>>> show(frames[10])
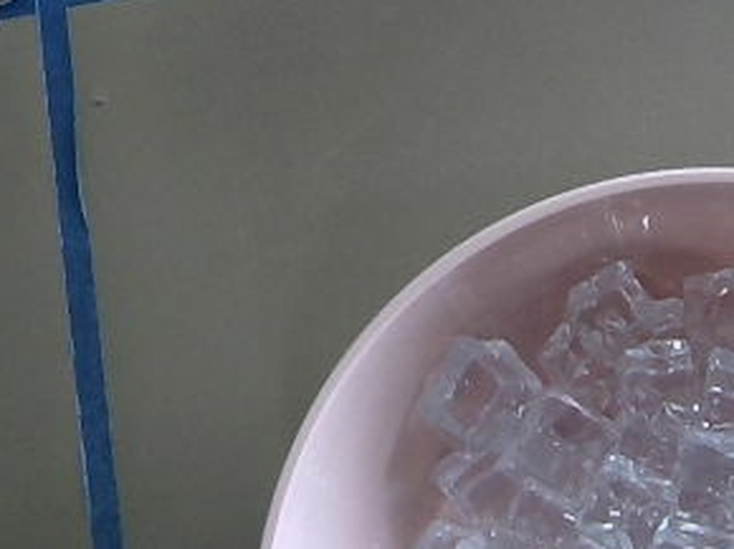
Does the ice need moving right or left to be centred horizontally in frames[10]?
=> Left
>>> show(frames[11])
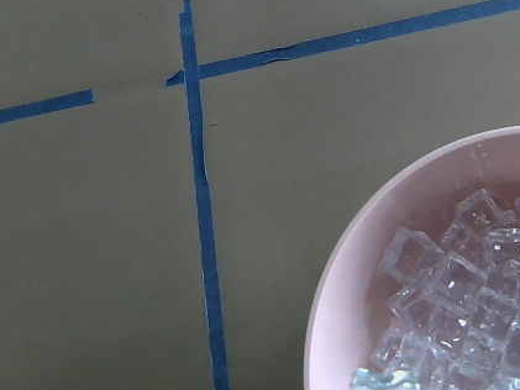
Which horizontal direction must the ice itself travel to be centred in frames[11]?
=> Left
